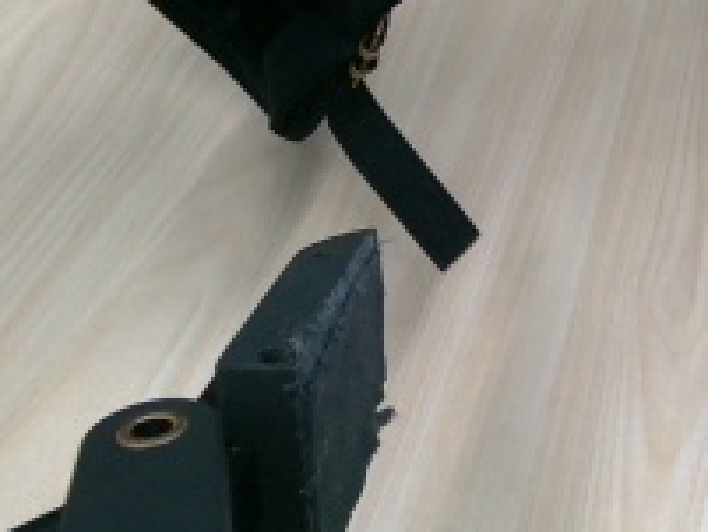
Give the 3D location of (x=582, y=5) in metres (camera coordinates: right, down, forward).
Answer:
(0.106, -0.122, 0.340)

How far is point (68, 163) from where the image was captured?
326mm

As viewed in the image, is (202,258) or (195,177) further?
(195,177)

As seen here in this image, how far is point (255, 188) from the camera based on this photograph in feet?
0.998

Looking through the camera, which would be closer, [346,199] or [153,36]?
[346,199]

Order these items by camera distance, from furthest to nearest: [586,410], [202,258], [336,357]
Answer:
[202,258], [586,410], [336,357]

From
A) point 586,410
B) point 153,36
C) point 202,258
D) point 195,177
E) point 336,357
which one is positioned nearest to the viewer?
point 336,357

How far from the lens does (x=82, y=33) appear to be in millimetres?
374

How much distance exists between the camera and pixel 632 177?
0.914 ft

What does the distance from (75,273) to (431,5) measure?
0.191 meters

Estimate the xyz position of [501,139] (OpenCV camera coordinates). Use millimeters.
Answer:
(59, -51, 300)

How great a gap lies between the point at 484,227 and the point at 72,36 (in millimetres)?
218

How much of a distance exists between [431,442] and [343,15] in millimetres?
126

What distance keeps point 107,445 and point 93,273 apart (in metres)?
0.232

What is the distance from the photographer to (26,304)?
288 mm

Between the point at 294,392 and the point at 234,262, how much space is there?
0.699ft

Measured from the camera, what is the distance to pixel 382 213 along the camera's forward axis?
288mm

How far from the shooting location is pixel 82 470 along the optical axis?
0.225 ft

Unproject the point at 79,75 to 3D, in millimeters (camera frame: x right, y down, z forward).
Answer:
(-116, -83, 357)

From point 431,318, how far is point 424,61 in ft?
0.428

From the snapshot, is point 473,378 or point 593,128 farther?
point 593,128

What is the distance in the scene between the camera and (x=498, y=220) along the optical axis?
0.277 m

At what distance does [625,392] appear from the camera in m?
0.231
